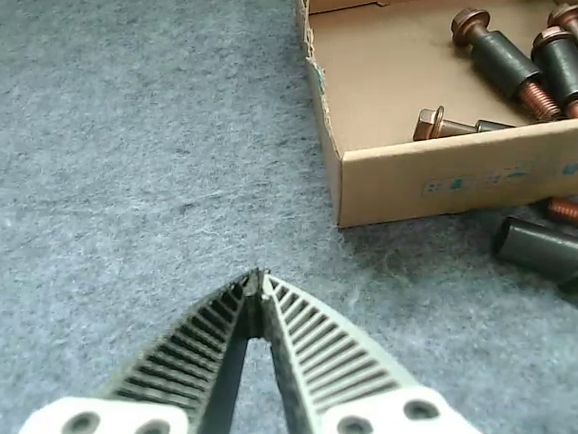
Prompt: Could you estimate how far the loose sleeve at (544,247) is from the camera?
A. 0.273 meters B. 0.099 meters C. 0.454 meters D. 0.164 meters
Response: D. 0.164 meters

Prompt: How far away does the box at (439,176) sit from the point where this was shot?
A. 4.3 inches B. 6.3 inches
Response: B. 6.3 inches

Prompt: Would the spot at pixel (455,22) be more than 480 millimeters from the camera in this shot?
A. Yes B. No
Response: B. No

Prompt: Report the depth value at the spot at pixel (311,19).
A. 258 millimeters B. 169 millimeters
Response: A. 258 millimeters

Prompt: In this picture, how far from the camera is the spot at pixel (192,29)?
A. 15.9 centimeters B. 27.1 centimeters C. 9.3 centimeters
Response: B. 27.1 centimeters

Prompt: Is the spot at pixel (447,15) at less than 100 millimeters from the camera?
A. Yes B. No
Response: B. No

